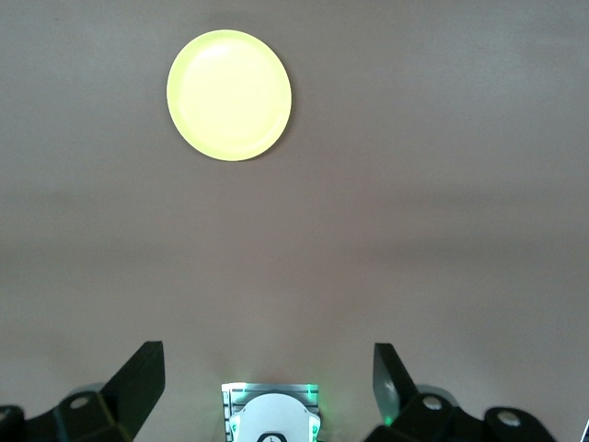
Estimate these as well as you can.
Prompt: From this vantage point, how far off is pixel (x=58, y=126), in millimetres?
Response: approx. 559 mm

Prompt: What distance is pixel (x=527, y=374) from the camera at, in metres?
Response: approx. 0.705 m

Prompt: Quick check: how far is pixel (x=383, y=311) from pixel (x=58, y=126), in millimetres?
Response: approx. 634 mm

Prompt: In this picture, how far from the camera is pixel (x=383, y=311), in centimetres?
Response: approx. 66.2 cm

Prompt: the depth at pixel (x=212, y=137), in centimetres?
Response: approx. 56.0 cm

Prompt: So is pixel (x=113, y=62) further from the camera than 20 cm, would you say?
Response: yes

